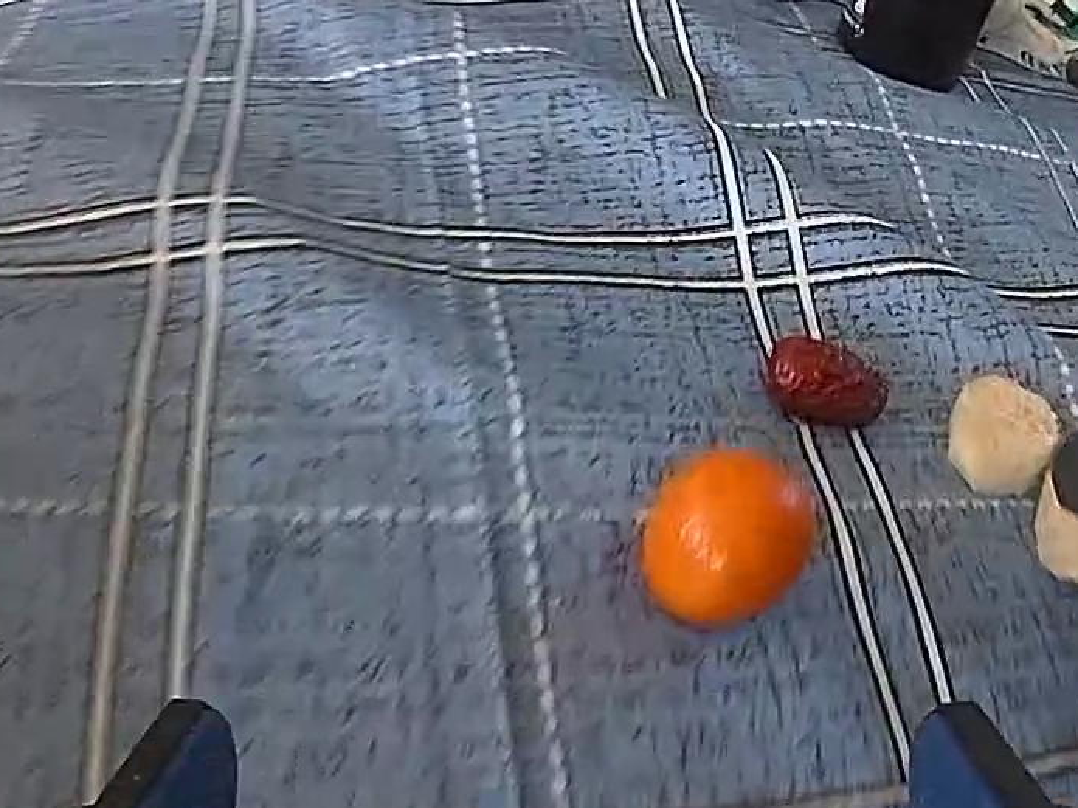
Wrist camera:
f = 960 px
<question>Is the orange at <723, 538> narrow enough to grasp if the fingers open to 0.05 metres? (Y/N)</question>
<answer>Y</answer>
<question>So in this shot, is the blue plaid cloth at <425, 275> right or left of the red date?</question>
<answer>left</answer>
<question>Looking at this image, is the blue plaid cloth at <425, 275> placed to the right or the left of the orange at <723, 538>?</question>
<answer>left</answer>
